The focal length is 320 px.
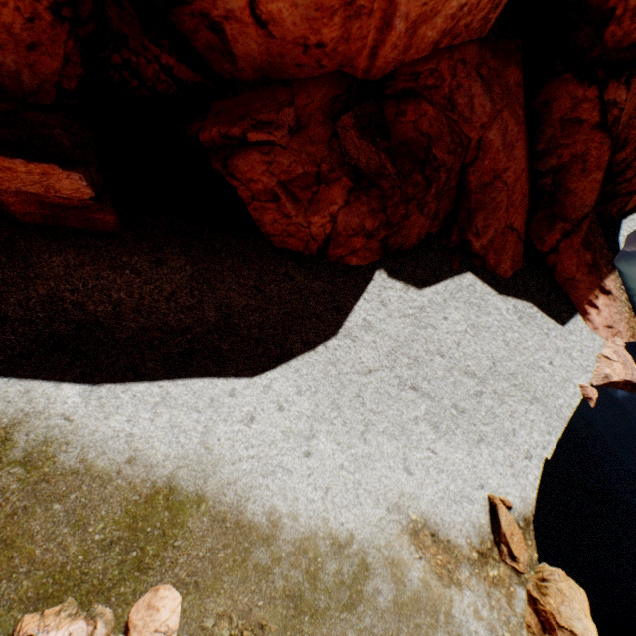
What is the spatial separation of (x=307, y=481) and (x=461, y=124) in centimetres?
1141

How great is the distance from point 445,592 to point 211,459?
5.77 meters

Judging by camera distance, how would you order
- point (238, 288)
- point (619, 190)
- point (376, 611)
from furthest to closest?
point (619, 190) → point (238, 288) → point (376, 611)

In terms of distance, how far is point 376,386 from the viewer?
28.3ft

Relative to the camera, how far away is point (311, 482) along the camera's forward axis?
6957 millimetres

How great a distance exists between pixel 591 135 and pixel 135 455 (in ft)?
63.2

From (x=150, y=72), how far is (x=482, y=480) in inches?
617

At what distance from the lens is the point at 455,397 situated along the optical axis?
9344 mm

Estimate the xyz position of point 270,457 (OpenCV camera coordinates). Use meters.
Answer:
(-1.03, 3.06, 6.96)

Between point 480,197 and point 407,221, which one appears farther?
point 480,197

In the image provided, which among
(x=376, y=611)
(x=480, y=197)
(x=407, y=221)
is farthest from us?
(x=480, y=197)

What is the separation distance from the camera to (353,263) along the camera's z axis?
9.72 meters

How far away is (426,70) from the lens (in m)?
10.1

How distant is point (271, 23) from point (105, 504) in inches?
527

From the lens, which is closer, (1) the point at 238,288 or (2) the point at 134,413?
(2) the point at 134,413

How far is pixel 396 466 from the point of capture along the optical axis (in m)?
7.79

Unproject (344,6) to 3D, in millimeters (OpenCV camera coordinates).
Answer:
(767, -9077, 9266)

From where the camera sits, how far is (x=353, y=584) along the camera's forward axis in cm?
622

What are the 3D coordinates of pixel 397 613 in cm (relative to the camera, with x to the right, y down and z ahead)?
(155, 581, 625)

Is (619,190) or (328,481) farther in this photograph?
(619,190)

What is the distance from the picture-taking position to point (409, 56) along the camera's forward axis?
33.8 feet

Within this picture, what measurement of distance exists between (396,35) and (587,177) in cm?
999

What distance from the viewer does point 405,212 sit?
9.66 metres
